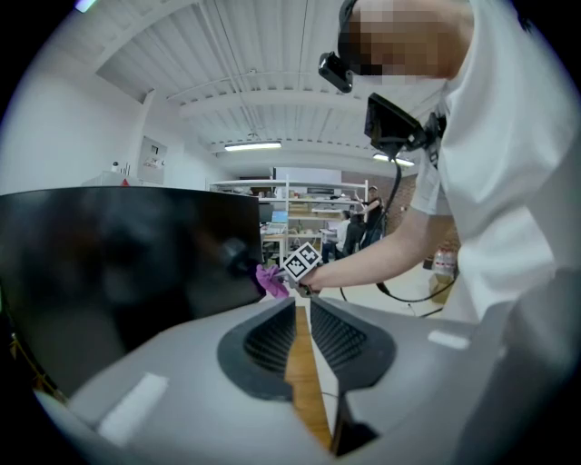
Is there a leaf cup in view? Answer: no
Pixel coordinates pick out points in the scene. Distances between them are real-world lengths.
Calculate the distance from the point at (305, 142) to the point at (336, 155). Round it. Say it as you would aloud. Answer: eighty-five centimetres
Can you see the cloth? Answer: yes
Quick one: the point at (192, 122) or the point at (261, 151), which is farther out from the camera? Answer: the point at (261, 151)
